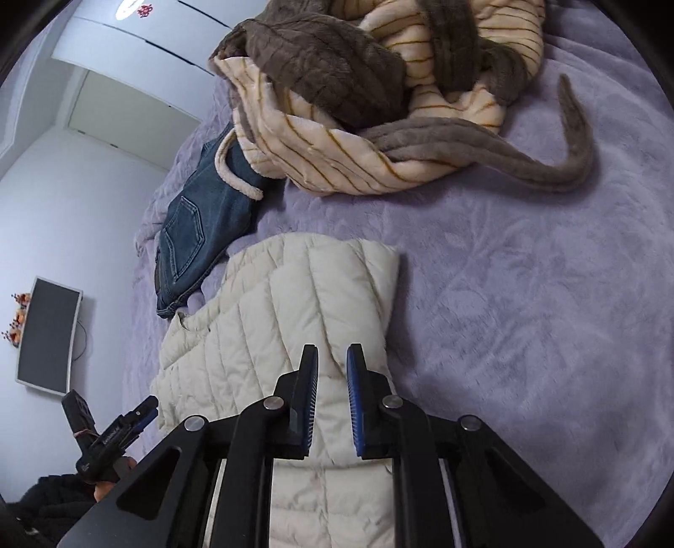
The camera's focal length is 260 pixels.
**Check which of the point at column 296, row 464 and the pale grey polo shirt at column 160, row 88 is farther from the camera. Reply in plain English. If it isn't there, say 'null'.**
null

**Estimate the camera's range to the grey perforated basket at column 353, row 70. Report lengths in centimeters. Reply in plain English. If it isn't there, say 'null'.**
null

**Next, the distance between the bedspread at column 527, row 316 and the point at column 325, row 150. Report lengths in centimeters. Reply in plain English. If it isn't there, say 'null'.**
I get 18.5 cm.

